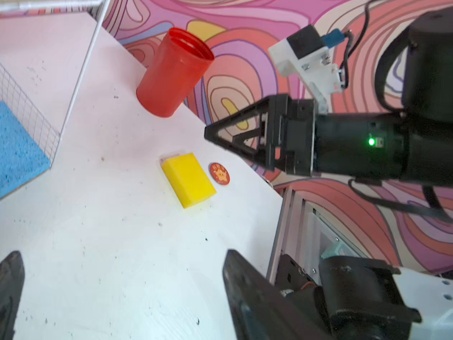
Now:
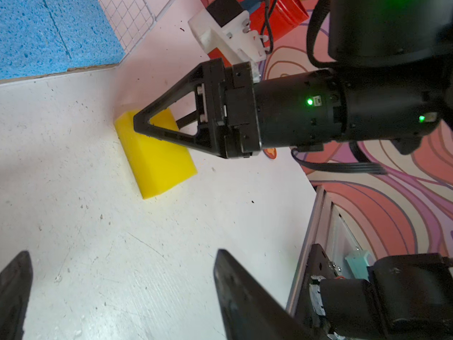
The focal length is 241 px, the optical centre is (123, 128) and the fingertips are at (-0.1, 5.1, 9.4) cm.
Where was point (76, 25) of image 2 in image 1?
[0, 159]
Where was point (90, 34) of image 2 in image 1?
[14, 160]
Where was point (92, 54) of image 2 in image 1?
[18, 178]
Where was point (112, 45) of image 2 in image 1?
[37, 159]
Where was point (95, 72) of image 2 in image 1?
[29, 184]
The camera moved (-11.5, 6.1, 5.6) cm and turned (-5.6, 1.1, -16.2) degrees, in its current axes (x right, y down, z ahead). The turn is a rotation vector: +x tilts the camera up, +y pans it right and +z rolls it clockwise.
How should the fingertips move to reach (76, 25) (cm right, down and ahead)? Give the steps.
Match in image 1: (0, 159)
Lens distortion: small
With the camera's turn undone = (0, 159) rotated by (5.6, -1.1, 16.2) degrees = (-6, 99)
Disparity in x = -6 - 76 = -82 px
Pixels from centre = -6 - 123 = -129 px
Depth = (focal length · move right - pixels from centre · move ahead) / disparity = (241 · (-11.5) - (-129) · 5.6) / (-82) = (-2771.5 - (-722.4)) / (-82) = -2049.1 / (-82) = 25.0 cm
Right of the camera ≈ -4.9 cm
Down from the camera ≈ -9.9 cm
From the fingertips = (right, down, depth) - fingertips = (-4.9, -9.9, 25.0) - (-0.1, 5.1, 9.4) = (-4.8, -15.0, 15.6) cm
Would the fingertips close on that exact spot? no
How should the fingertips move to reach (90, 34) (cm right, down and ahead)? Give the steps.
Match in image 1: (14, 160)
Lens distortion: small
With the camera's turn undone = (14, 160) rotated by (5.6, -1.1, 16.2) degrees = (7, 104)
Disparity in x = 7 - 90 = -83 px
Pixels from centre = 7 - 123 = -116 px
Depth = (focal length · move right - pixels from centre · move ahead) / disparity = (241 · (-11.5) - (-116) · 5.6) / (-83) = (-2771.5 - (-649.6)) / (-83) = -2121.9 / (-83) = 25.6 cm
Right of the camera ≈ -3.5 cm
Down from the camera ≈ -9.3 cm
From the fingertips = (right, down, depth) - fingertips = (-3.5, -9.3, 25.6) - (-0.1, 5.1, 9.4) = (-3.4, -14.4, 16.2) cm
Would the fingertips close on that exact spot? no
